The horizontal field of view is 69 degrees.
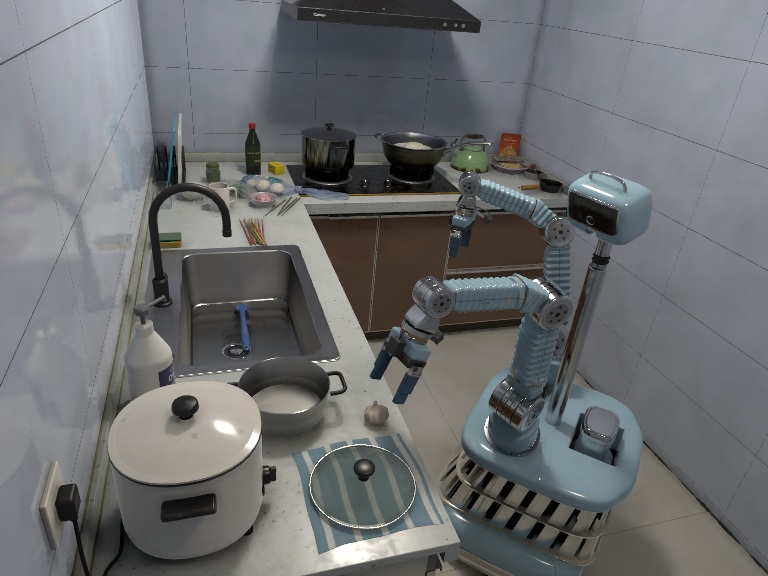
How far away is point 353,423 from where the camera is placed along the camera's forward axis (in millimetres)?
1255

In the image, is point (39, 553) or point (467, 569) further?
point (467, 569)

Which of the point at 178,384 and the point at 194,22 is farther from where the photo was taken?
the point at 194,22

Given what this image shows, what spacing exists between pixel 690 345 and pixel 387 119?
1.82 meters

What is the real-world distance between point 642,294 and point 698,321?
302 mm

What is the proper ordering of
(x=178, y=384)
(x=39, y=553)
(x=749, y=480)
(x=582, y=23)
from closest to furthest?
(x=39, y=553)
(x=178, y=384)
(x=749, y=480)
(x=582, y=23)

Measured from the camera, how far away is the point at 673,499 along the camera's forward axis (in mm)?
2187

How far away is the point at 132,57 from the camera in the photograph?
2104mm

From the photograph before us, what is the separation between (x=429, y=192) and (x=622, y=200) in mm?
1448

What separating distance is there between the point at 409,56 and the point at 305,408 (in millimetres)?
2185

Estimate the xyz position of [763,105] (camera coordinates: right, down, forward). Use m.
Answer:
(1.241, -0.597, 1.837)

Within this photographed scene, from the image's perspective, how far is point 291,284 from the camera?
77.42 inches

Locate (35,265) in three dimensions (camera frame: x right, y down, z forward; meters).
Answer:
(-0.484, -0.031, 0.779)

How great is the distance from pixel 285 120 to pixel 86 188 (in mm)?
1830

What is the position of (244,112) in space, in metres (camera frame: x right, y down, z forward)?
(-0.690, -0.868, 2.777)

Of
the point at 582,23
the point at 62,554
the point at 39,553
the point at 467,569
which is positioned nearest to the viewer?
the point at 39,553

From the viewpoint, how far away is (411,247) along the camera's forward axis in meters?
2.73

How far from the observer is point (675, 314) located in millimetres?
2246

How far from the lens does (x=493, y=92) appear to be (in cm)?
309.9

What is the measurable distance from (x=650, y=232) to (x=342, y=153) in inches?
54.45

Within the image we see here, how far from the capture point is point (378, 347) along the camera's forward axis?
2924 millimetres

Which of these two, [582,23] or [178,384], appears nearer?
[178,384]

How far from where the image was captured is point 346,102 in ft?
9.50
